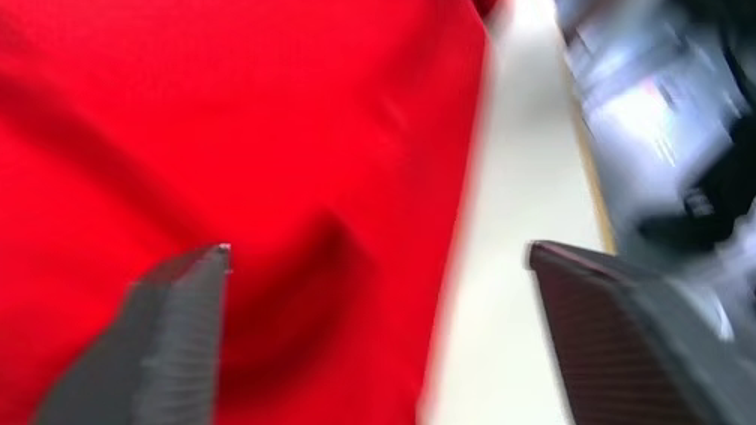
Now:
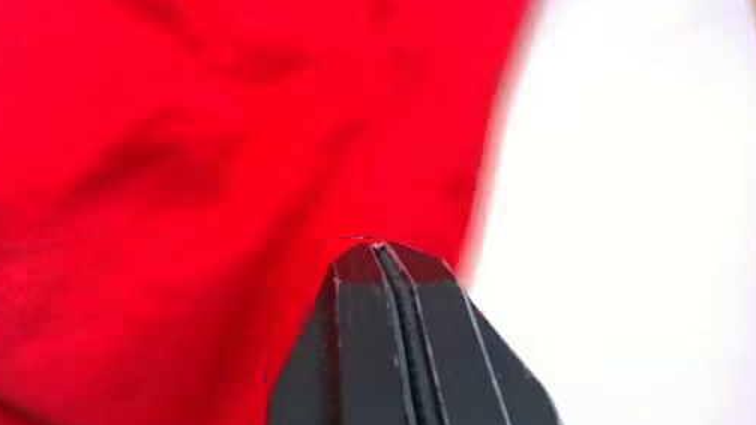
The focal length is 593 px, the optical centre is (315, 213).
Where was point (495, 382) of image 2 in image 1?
on the gripper
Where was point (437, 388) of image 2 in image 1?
on the gripper
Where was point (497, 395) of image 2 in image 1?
on the gripper
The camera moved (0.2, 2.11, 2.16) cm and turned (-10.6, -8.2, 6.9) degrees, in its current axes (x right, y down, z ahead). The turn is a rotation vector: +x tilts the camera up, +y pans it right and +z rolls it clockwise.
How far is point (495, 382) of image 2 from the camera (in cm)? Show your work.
In image 1: it moves with the camera, so can't triangulate
Estimated depth: about 6.3 cm
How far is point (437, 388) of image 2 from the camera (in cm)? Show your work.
In image 1: it moves with the camera, so can't triangulate
Estimated depth: about 6.1 cm
